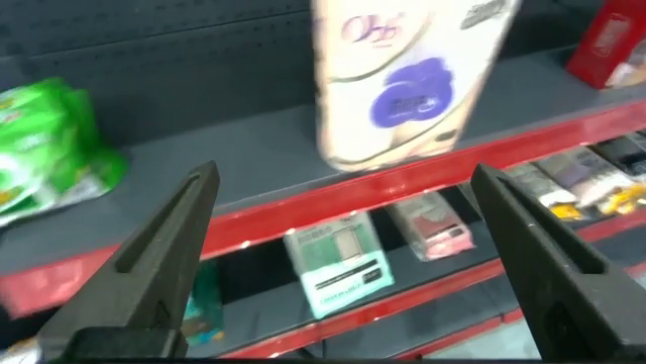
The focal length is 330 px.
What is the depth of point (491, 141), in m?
0.38
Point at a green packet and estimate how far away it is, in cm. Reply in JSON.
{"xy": [50, 152], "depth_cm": 27.6}
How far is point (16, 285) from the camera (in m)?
0.29
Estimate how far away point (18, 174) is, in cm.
27.3
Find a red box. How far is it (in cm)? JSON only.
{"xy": [606, 40], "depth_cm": 41.5}
